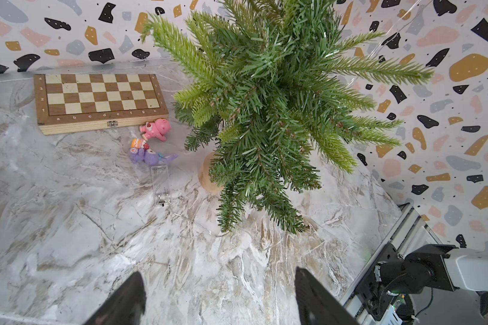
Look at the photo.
Operator: A person stands in front of the camera, facing it. Which of their hands, left or right, is farther from the wooden chessboard at (80, 102)?
Robot: Left
Operator: Trimming one side off the image so that the purple toy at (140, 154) is cut out, which side goes, the left or right?
Robot: Left
